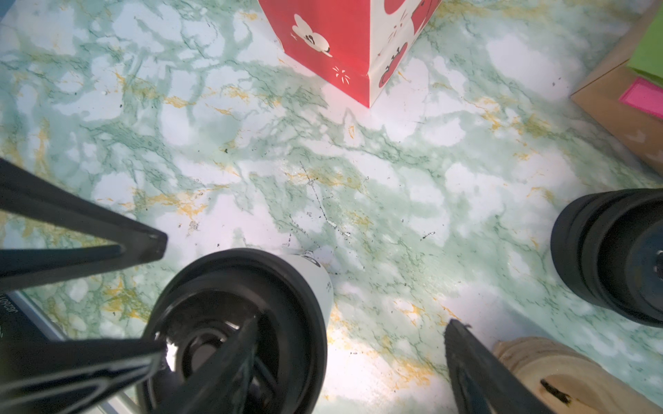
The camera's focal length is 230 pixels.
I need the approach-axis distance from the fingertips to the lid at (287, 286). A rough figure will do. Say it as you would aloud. two centimetres
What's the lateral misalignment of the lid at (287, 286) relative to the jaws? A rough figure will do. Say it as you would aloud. three centimetres left
